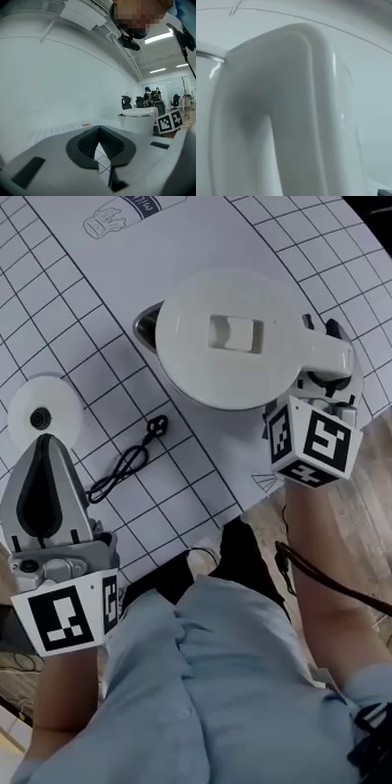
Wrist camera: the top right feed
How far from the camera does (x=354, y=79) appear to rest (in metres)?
1.03

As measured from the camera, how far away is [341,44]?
1142mm

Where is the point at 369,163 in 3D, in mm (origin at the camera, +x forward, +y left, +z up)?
(787, -573, -534)

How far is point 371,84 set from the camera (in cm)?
103.6

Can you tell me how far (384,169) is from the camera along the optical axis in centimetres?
76.8

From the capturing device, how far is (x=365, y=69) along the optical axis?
1.08 m

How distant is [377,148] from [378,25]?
1616 millimetres

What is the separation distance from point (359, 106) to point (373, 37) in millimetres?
945

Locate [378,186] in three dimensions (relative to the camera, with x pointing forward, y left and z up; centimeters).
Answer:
(34.6, -31.7, -37.2)

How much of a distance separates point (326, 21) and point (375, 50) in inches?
23.97

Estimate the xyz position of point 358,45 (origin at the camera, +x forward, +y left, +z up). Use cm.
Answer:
(117.7, -60.6, 58.8)

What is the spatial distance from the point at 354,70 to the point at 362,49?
0.33 metres

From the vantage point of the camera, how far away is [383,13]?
1501 millimetres

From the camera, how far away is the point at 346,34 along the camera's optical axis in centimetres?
119.9

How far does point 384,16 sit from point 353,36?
966 mm

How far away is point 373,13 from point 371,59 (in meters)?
0.91

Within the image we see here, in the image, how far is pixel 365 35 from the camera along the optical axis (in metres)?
1.24

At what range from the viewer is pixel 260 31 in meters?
1.10
